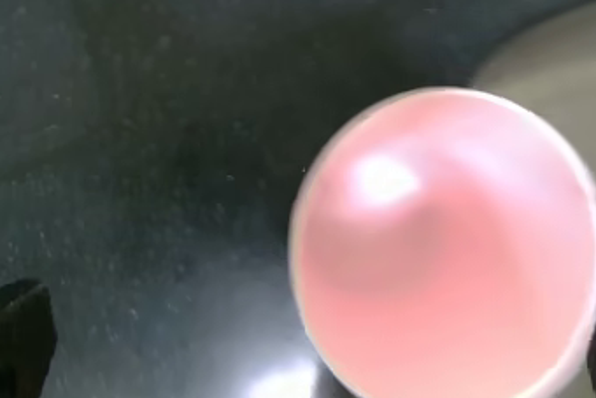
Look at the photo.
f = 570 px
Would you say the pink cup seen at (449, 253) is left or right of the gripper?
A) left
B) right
B
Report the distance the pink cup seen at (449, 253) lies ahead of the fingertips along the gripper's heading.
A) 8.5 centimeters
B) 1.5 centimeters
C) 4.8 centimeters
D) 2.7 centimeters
C
